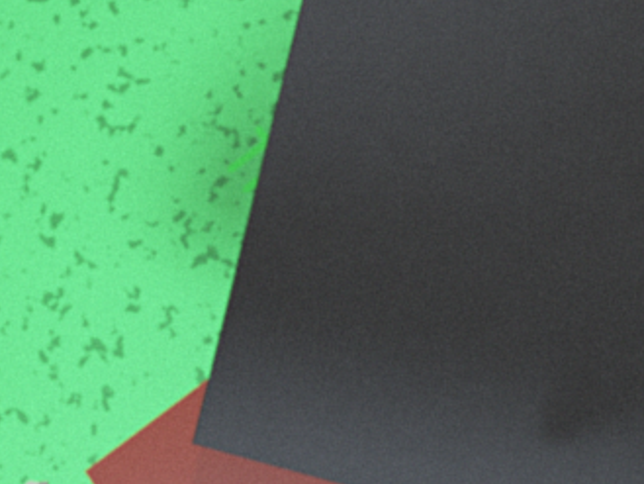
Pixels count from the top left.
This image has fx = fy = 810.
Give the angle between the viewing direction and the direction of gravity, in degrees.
9 deg
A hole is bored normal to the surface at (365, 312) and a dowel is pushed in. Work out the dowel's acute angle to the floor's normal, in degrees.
0 deg
